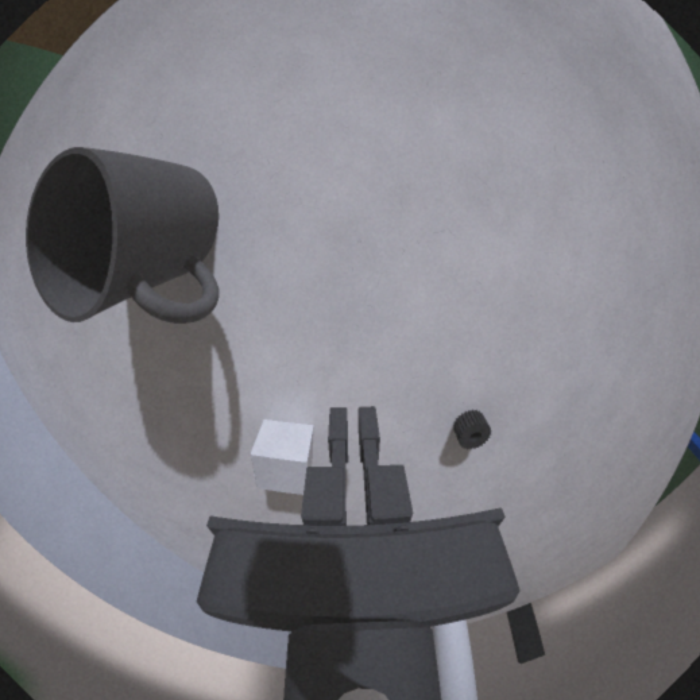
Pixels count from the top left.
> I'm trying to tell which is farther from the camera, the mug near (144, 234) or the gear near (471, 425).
gear
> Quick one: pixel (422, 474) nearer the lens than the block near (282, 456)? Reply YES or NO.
NO.
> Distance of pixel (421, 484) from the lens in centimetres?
26.8
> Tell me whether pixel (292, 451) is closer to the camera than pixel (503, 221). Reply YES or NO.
NO.
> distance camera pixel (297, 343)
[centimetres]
20.3
